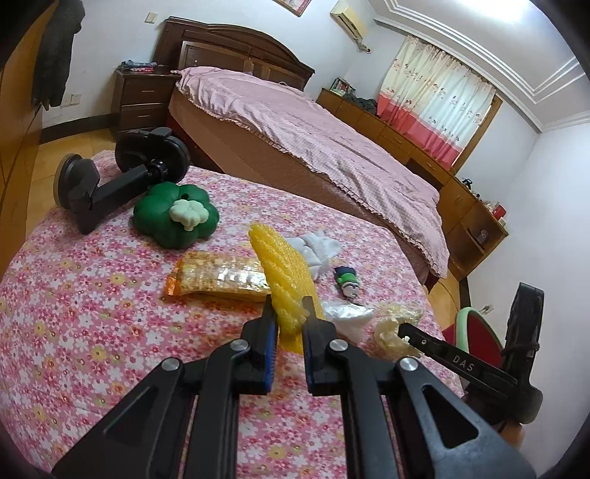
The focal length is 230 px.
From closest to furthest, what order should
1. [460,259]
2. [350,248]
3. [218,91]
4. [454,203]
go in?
[350,248] → [218,91] → [460,259] → [454,203]

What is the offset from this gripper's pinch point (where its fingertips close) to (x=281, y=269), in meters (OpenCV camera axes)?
(-0.005, -0.022, -0.016)

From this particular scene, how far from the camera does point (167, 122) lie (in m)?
1.302

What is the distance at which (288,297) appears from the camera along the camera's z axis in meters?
0.105

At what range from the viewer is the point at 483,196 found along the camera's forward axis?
230.9 cm

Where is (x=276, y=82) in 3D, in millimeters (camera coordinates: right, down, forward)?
(-180, -1800, 2058)

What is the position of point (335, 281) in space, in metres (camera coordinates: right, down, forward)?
(0.052, 0.046, 0.270)

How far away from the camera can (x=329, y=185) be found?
2.766ft

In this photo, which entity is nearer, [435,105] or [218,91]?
[218,91]

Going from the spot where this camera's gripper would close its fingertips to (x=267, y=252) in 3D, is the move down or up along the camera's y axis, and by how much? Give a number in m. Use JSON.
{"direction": "up", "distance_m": 0.030}

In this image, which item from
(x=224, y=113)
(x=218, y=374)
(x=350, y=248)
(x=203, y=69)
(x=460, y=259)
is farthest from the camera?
(x=460, y=259)

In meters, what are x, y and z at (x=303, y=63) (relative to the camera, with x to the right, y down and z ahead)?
(0.143, -2.234, 2.161)

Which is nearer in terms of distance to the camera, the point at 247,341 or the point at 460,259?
the point at 247,341

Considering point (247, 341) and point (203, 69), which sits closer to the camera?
point (247, 341)

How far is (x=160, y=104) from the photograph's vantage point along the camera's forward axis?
3.857ft

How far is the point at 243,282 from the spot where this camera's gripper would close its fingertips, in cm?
6.8

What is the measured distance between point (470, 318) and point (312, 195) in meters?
0.700

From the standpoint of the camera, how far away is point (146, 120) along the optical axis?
1178 millimetres

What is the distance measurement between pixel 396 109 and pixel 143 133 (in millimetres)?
3446

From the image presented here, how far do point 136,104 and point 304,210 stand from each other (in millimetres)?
1536

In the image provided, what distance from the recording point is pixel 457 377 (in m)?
0.225

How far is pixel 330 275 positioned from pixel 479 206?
2.715 m

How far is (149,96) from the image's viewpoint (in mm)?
1065

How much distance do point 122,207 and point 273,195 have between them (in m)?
0.218

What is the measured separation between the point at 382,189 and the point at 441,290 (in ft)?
4.642

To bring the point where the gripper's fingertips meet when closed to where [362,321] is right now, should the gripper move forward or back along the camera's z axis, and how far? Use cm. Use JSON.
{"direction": "forward", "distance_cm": 7.1}

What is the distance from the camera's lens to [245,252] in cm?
23.8
